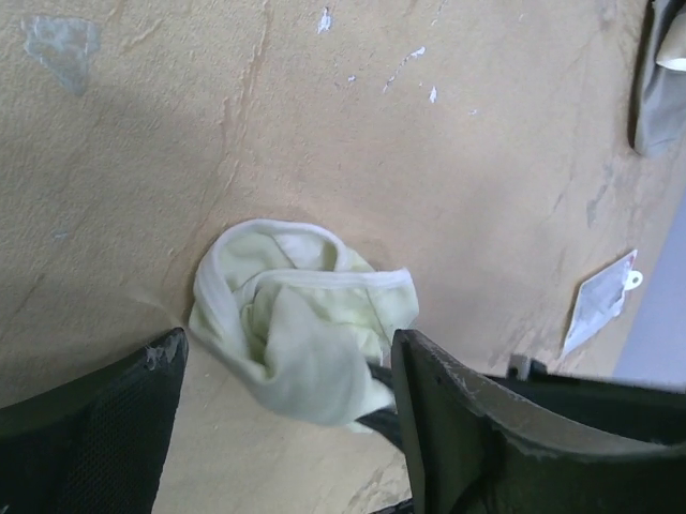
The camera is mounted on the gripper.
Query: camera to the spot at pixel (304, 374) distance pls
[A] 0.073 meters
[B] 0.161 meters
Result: [B] 0.161 meters
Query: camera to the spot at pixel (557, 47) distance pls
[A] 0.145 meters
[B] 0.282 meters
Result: [B] 0.282 meters
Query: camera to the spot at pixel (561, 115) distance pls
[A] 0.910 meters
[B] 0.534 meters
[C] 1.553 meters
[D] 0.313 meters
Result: [D] 0.313 meters
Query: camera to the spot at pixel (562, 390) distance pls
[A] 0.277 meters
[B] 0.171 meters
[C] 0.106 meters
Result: [B] 0.171 meters
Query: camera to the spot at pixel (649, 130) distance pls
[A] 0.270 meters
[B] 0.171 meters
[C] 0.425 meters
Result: [C] 0.425 meters
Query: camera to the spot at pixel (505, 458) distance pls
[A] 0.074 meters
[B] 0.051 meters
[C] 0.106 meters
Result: [A] 0.074 meters
